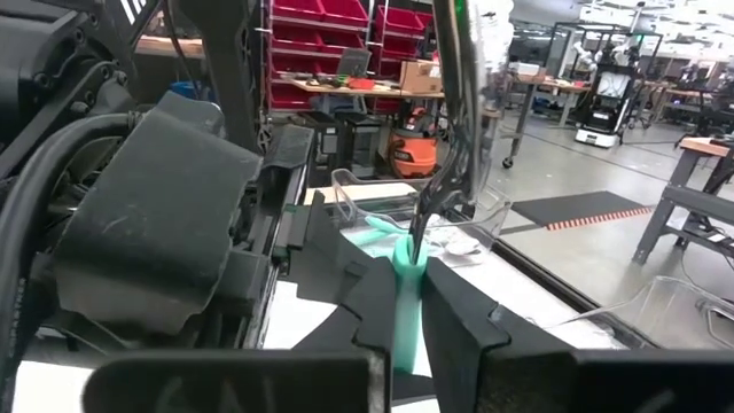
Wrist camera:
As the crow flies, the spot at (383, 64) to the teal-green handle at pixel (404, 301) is 16 ft.
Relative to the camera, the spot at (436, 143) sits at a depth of 11 ft.
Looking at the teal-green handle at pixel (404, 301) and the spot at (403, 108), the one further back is the spot at (403, 108).
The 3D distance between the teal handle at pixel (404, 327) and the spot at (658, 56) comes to 21 ft.
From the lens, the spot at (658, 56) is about 16 ft away.
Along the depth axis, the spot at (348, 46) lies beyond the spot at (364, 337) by 14 ft.
